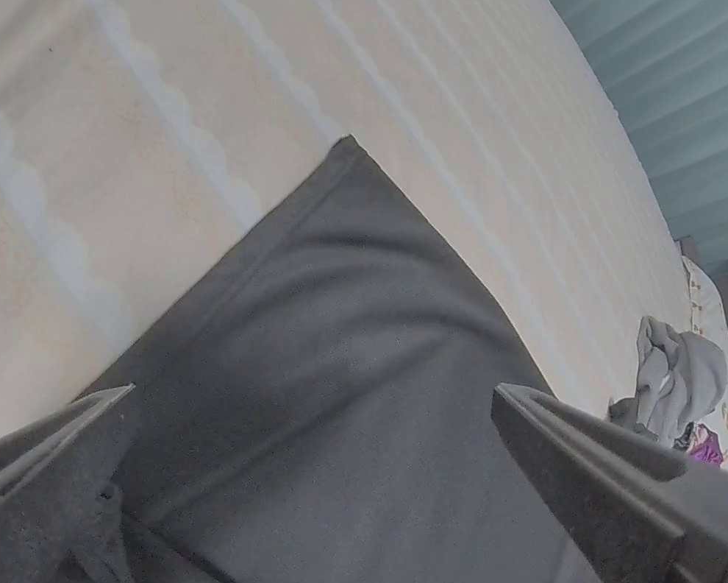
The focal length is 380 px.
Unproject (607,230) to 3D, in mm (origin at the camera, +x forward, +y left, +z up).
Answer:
(539, -377, 79)

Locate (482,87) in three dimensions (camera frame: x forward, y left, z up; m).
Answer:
(0.357, -0.129, 0.206)

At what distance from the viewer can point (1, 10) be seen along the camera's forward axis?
95 millimetres

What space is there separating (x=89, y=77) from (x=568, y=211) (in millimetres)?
484

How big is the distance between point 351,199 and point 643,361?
1.869 ft

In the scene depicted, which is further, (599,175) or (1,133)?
(599,175)

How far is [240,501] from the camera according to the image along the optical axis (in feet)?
0.488

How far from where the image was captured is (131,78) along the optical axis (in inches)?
5.47

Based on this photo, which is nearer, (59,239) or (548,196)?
(59,239)

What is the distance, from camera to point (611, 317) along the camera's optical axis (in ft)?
1.545

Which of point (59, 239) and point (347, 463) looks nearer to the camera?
point (59, 239)

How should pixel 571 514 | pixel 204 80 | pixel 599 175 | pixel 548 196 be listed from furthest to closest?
pixel 599 175, pixel 548 196, pixel 204 80, pixel 571 514

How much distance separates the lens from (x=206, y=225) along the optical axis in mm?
158

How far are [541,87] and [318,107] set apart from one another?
44.7cm

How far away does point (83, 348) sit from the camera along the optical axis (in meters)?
0.120

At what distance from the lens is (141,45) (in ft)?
0.467

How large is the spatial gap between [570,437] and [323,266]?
5.48 inches

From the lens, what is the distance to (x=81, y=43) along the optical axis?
0.123m

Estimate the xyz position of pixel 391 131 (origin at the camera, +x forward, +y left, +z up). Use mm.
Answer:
(248, -21, 109)

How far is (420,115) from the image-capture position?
0.897 ft

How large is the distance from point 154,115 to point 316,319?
4.87 inches

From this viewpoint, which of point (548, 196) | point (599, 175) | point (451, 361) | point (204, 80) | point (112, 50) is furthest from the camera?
point (599, 175)

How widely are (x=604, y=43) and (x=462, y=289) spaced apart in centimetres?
141.4
